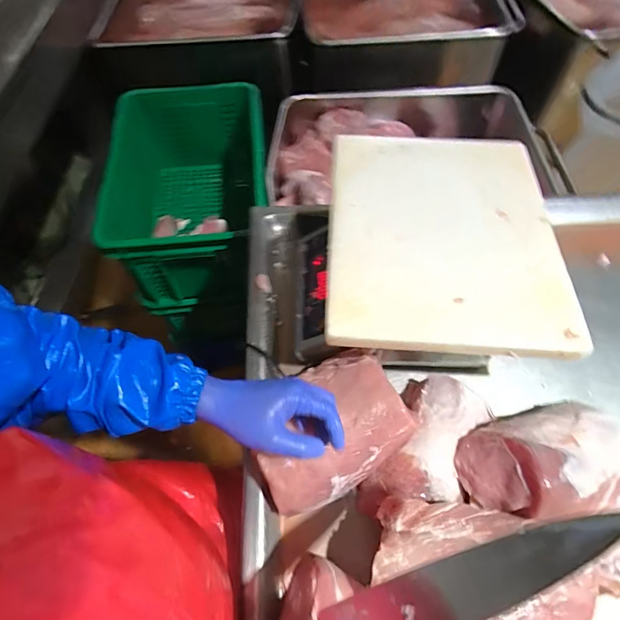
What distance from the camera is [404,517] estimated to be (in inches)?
16.75

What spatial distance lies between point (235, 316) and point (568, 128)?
1397 mm

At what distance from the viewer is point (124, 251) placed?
811 mm

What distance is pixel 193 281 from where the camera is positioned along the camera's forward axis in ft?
3.15

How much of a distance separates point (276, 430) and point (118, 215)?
1.08 m

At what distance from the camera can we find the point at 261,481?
494 millimetres

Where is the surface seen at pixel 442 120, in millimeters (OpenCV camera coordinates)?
(403, -578, 1200)

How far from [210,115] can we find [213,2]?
0.61 metres

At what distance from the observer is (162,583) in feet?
0.83

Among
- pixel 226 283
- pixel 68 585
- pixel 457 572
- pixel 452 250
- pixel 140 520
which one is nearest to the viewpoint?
pixel 68 585

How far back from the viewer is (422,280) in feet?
1.64

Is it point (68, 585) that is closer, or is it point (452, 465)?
point (68, 585)

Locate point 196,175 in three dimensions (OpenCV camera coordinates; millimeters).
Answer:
(-351, -417, 1221)

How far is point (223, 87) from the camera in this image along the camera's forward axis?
1.00 metres

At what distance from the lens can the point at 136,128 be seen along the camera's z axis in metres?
1.09

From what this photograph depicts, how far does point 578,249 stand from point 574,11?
48.63 inches

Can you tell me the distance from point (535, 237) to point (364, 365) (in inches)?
11.48

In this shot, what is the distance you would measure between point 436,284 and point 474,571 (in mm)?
310

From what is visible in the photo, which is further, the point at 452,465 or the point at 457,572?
the point at 452,465

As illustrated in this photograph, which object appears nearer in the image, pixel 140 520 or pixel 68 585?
pixel 68 585

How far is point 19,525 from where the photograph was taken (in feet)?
0.55

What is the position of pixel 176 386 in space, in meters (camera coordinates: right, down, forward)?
(-0.128, 0.072, 0.375)

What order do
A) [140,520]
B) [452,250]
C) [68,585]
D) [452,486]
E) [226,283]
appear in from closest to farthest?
[68,585]
[140,520]
[452,486]
[452,250]
[226,283]
